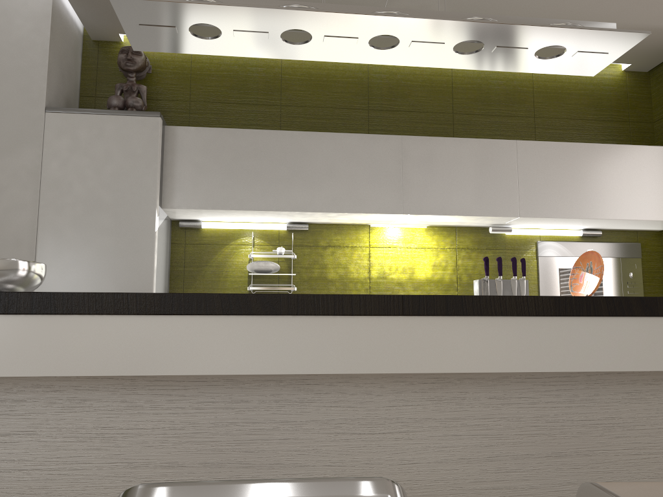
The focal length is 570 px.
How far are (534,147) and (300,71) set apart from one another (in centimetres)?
141

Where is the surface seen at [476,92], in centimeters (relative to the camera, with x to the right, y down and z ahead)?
(89, -96, 352)

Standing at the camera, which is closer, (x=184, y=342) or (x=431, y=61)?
(x=184, y=342)

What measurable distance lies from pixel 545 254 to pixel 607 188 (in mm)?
509

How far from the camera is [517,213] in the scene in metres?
3.10

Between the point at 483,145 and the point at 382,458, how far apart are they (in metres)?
2.03

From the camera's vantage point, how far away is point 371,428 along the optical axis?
5.27ft

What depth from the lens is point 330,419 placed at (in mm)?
1594

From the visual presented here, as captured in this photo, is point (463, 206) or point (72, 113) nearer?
point (72, 113)

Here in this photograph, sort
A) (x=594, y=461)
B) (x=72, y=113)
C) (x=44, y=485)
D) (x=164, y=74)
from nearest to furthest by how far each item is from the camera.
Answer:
(x=44, y=485) < (x=594, y=461) < (x=72, y=113) < (x=164, y=74)

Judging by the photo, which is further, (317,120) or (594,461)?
(317,120)

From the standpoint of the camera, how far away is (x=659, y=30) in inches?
124

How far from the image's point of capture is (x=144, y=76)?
325 cm

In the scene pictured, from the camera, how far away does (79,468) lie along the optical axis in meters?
1.50

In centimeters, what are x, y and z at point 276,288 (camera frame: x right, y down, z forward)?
(-30, 22, 312)

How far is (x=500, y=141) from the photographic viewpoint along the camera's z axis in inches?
124

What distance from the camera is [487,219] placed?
315 cm

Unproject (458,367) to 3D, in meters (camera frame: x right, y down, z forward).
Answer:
(0.32, 0.30, 1.45)

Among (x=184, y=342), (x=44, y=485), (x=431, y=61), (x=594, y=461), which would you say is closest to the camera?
(x=184, y=342)

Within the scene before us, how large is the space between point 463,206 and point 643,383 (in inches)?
59.3

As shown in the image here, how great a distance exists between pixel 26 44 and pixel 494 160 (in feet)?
7.99

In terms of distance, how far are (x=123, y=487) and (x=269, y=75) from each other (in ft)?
8.21

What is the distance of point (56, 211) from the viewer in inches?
106
